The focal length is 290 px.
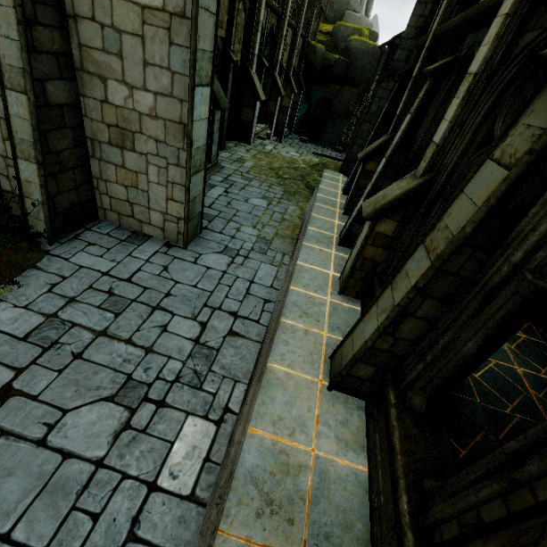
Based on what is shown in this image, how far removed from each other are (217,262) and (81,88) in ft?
14.9

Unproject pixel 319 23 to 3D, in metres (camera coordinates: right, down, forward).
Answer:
(4.99, -27.58, 31.98)

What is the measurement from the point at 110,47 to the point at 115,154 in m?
1.98

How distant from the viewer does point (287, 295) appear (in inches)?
250

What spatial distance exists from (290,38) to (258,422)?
2850 cm

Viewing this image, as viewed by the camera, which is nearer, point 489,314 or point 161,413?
point 489,314

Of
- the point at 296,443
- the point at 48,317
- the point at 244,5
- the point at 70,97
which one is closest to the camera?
the point at 296,443

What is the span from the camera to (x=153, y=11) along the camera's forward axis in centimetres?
491

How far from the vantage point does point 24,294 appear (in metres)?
5.16

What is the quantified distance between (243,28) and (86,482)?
58.3 ft

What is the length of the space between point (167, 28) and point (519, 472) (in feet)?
23.9

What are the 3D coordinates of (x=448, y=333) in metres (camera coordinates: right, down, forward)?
(1.98, 0.68, 3.26)

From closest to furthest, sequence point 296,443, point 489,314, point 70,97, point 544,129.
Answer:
1. point 544,129
2. point 489,314
3. point 296,443
4. point 70,97

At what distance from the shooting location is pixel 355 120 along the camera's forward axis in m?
32.8

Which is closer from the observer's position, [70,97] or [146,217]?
[70,97]

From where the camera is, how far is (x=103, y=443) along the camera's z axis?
3.63 metres

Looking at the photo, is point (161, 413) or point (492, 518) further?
point (161, 413)

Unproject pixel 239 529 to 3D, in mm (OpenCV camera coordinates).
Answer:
(-369, 2768, 3043)

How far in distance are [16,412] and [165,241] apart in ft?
15.3

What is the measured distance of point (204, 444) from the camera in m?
3.89

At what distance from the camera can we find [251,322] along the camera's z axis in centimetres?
587

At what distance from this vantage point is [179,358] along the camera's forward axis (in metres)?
4.85

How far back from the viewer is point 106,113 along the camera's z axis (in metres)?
6.03
